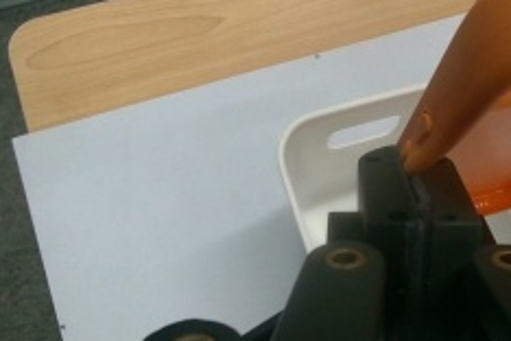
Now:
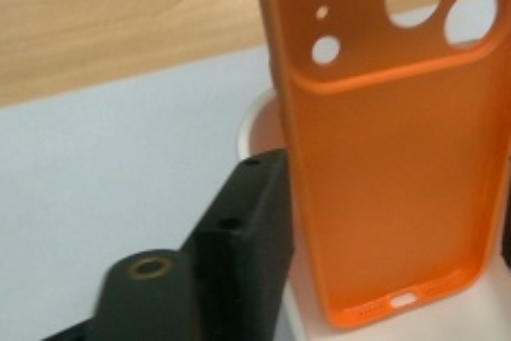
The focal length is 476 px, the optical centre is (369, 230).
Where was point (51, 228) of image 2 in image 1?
[140, 202]
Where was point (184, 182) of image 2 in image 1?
[231, 168]
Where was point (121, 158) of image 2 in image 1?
[185, 151]
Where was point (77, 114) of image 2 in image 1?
[152, 118]
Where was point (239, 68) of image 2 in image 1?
[267, 80]
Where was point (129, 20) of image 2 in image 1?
[182, 40]
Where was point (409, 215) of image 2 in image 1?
hidden
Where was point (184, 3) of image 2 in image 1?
[223, 24]
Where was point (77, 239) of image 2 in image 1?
[159, 210]
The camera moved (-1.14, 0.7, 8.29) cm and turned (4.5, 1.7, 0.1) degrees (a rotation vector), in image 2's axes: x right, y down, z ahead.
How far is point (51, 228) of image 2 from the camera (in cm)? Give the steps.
Match in image 1: (140, 202)
Lens distortion: small
Corrected for the turn = (140, 202) rotated by (-4.5, -1.7, -0.1) degrees = (123, 240)
Shift in x = 123 - 51 = 72 px
Pixels from centre = 123 - 369 = -246 px
Depth = (focal length * move right - pixels from centre * move ahead) / shift = (476 * (-1.14) - (-246) * 8.29) / 72 = (-542.64 - (-2039.34)) / 72 = 1496.7 / 72 = 20.8 cm
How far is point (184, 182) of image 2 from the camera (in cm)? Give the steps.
Match in image 1: (231, 168)
Lens distortion: small
Corrected for the turn = (231, 168) rotated by (-4.5, -1.7, -0.1) degrees = (217, 206)
Shift in x = 217 - 184 = 33 px
Pixels from centre = 217 - 369 = -152 px
Depth = (focal length * move right - pixels from centre * move ahead) / shift = (476 * (-1.14) - (-152) * 8.29) / 33 = (-542.64 - (-1260.08)) / 33 = 717.44 / 33 = 21.7 cm
